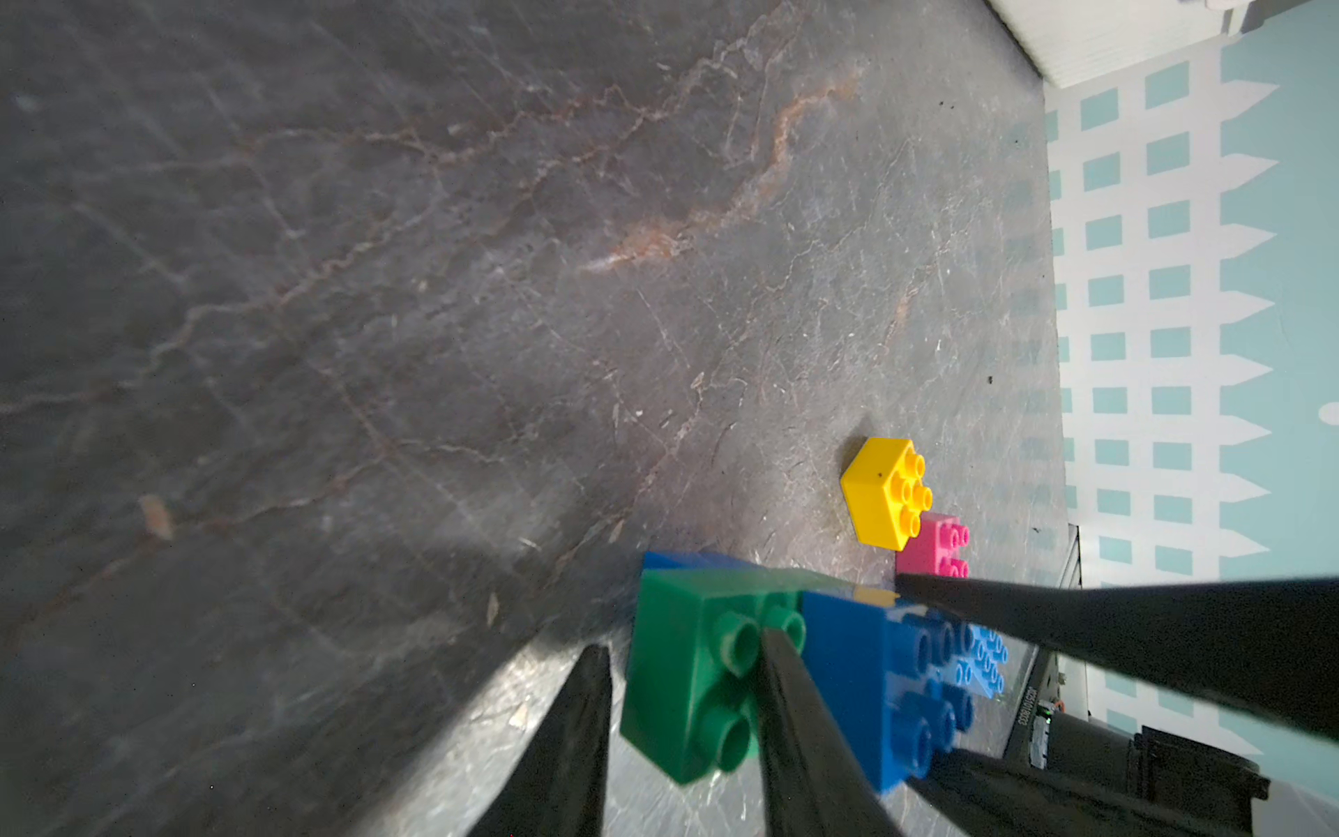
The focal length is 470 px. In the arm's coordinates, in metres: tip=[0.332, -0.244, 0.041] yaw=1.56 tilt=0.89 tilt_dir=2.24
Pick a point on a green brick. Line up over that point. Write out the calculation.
Green brick: at (704, 612)
Spot straight below the gripper: (675, 671)
Error right in the picture ~ -0.002 m
Error up in the picture ~ 0.014 m
Picture right, in the arm's axes = (cos(yaw), sin(yaw)) = (cos(1.56), sin(1.56)) = (0.011, 1.000)
Picture up, in the arm's axes = (-sin(yaw), cos(yaw)) = (-1.000, 0.011)
Move = error right * picture right + error up * picture up = -0.002 * (0.011, 1.000) + 0.014 * (-1.000, 0.011) = (-0.014, -0.002) m
New position = tip + move = (0.332, -0.244) + (-0.014, -0.002) = (0.318, -0.246) m
Distance to move = sqrt((-0.014)**2 + (-0.002)**2) = 0.014 m
Lined up already (within 0.02 m)? 0.014 < 0.02, so yes
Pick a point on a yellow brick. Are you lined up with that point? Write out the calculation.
Yellow brick: at (886, 492)
Spot straight below the gripper: (675, 671)
Error right in the picture ~ 0.121 m
Error up in the picture ~ 0.022 m
Picture right, in the arm's axes = (cos(yaw), sin(yaw)) = (cos(1.56), sin(1.56)) = (0.011, 1.000)
Picture up, in the arm's axes = (-sin(yaw), cos(yaw)) = (-1.000, 0.011)
Move = error right * picture right + error up * picture up = 0.121 * (0.011, 1.000) + 0.022 * (-1.000, 0.011) = (-0.021, 0.121) m
New position = tip + move = (0.332, -0.244) + (-0.021, 0.121) = (0.311, -0.123) m
Distance to move = sqrt((-0.021)**2 + 0.121**2) = 0.123 m
Lined up (within 0.02 m)? 0.123 >= 0.02, so no
